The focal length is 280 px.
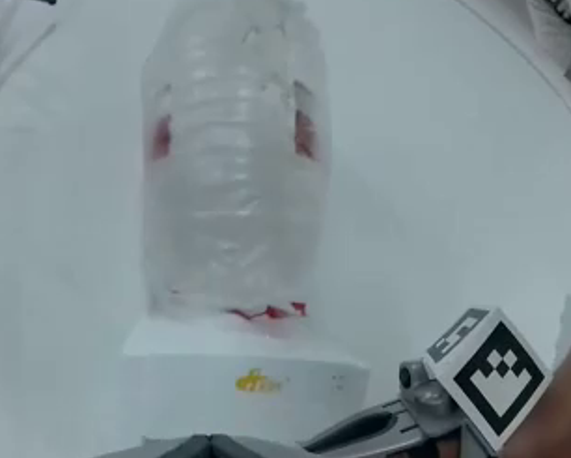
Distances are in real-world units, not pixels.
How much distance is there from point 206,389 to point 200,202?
209 millimetres

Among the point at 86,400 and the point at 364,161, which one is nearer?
the point at 86,400

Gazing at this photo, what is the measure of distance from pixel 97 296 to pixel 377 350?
2.118ft

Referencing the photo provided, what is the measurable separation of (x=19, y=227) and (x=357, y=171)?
75.1 centimetres

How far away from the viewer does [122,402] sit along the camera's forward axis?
0.22 metres

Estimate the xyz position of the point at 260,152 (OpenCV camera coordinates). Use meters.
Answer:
(-0.027, -0.090, 0.339)

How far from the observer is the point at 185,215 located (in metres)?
0.32

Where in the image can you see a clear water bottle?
(234, 161)

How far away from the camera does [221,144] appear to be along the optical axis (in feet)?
1.07

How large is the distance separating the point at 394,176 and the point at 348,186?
14.4cm

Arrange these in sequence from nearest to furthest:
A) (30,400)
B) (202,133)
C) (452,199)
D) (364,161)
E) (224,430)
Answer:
(224,430), (202,133), (30,400), (364,161), (452,199)

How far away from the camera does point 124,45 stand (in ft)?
1.77

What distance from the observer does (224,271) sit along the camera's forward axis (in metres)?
0.33

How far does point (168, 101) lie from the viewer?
0.33 meters

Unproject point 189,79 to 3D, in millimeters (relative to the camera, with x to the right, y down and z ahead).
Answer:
(-107, -188, 327)

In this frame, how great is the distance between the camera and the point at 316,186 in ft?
1.25

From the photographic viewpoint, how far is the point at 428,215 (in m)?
0.76

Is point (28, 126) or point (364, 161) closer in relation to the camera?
point (28, 126)
